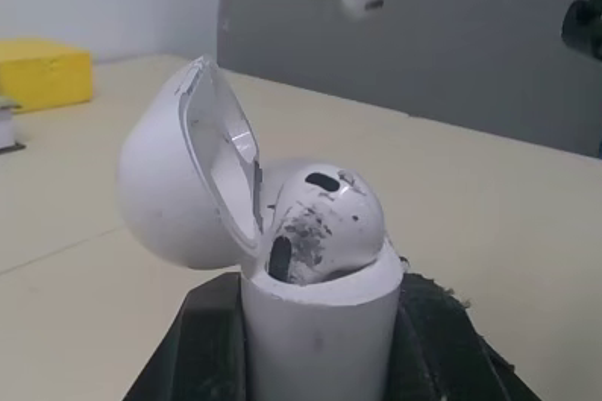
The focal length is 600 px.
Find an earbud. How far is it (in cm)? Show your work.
Pixel: (328, 217)
Edge pixels: (322, 281), (336, 166)
Apparent size = √((336 - 322)² + (281 - 166)²) = 116 px
Real size ≈ 1.5 cm
Distance = focal length · real size / apparent size = 600 · 1.5 / 116 = 7.8 cm
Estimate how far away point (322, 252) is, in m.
0.070
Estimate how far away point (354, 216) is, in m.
0.071
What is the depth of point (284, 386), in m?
0.075
